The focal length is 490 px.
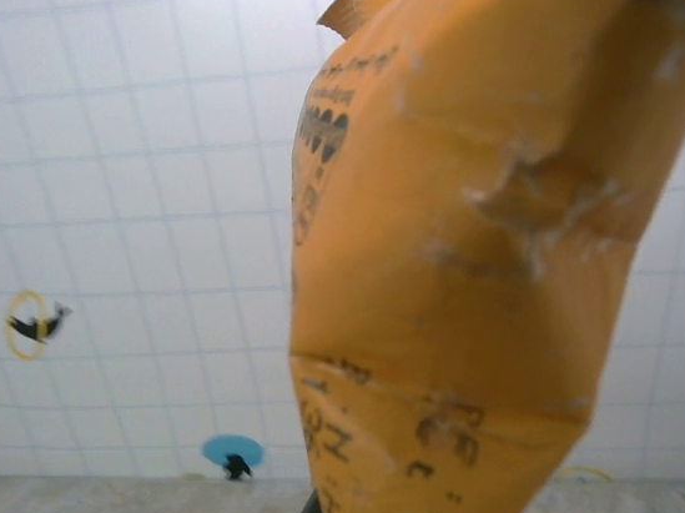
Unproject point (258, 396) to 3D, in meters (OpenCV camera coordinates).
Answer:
(-0.109, 0.184, 0.643)

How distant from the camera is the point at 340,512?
0.062 metres

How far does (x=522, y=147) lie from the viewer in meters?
0.053

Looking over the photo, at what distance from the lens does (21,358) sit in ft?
2.209

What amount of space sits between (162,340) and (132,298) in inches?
2.53

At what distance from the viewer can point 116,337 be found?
0.640m

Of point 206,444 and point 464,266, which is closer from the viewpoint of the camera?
point 464,266

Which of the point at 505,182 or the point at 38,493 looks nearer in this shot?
the point at 505,182

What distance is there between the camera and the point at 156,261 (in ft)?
1.943

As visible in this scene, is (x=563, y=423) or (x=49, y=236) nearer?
(x=563, y=423)

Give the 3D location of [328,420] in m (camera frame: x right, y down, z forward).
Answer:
(-0.002, 0.022, 0.066)

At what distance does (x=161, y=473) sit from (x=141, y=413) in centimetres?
10.7

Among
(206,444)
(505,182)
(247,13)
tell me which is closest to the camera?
(505,182)

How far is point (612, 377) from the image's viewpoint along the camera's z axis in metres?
0.558

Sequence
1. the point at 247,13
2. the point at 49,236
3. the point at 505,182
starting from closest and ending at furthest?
the point at 505,182 → the point at 247,13 → the point at 49,236

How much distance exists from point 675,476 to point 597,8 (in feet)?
2.443

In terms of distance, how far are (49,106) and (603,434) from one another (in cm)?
75.1

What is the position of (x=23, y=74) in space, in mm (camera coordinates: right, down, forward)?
(-336, -192, 534)

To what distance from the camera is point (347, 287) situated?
0.210 feet

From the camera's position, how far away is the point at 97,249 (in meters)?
0.597

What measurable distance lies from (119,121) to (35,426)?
1.552ft

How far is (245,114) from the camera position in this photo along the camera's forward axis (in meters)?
0.517

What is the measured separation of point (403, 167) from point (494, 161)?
0.037 ft
